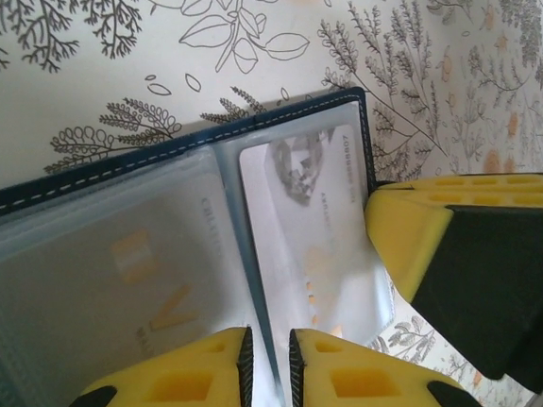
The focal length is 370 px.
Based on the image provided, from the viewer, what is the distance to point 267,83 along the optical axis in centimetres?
11.7

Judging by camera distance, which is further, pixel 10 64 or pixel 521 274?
pixel 521 274

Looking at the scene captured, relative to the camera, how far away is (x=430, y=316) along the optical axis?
120 millimetres

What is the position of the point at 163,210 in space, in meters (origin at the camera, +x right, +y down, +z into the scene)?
(-0.026, 0.002, 0.089)

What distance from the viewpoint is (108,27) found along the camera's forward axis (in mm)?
83

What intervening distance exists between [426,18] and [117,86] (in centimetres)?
16.0

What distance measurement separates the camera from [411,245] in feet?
0.396

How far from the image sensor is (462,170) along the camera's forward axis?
0.758 feet

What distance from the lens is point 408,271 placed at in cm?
12.1

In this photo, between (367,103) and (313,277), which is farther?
(367,103)

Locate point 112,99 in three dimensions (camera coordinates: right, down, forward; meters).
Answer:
(-0.037, -0.024, 0.086)

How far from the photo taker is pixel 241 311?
0.347 feet

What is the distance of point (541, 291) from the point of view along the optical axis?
101mm

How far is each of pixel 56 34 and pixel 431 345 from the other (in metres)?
0.242

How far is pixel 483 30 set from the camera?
0.232 m

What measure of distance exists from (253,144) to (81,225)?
52 millimetres

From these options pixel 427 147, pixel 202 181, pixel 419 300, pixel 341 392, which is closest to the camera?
pixel 341 392

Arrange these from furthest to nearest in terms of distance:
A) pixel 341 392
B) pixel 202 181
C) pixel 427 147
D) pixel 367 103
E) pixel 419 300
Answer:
pixel 427 147, pixel 367 103, pixel 419 300, pixel 202 181, pixel 341 392

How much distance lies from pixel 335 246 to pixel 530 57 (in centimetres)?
28.4

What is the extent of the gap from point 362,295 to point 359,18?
0.109m

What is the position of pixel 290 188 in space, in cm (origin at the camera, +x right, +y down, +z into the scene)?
(0.6, -0.5, 11.6)

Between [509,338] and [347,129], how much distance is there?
0.281ft

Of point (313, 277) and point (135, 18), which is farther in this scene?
point (313, 277)
